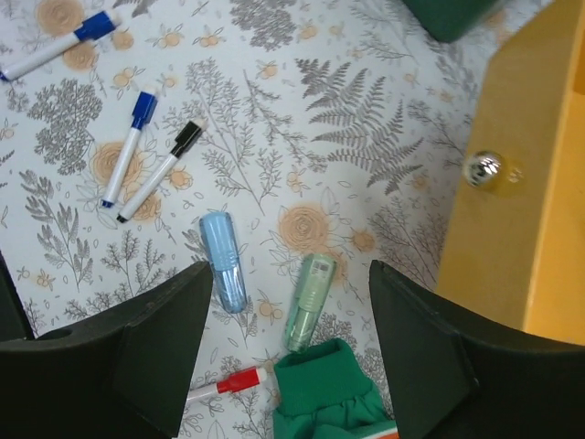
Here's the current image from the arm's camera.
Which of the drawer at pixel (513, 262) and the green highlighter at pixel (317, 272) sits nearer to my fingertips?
The drawer.
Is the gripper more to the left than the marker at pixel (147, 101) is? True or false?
False.
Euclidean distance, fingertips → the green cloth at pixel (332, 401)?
About 17.7 centimetres.
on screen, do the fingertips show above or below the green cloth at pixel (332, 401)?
Above.
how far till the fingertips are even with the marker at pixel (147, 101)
About 19.6 centimetres.
